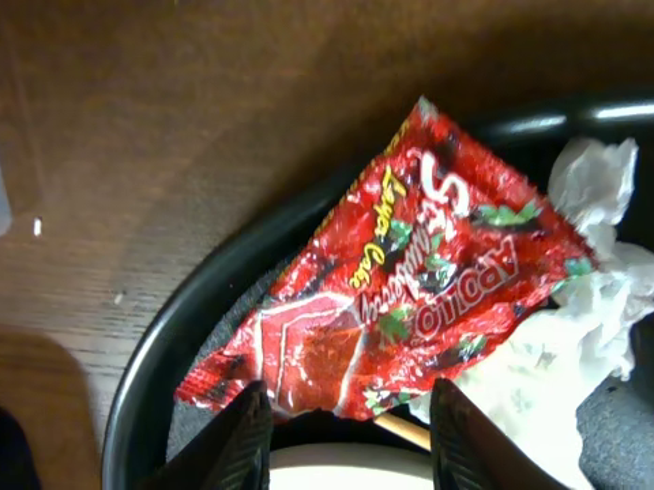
* **the red shiny wrapper at 394,274 distance from lens:** 11.8cm
* **the spot at pixel 574,202-the spot at pixel 412,406 closer to camera:** The spot at pixel 574,202
* **nearer item, the spot at pixel 126,247 vs the spot at pixel 402,89:** The spot at pixel 402,89
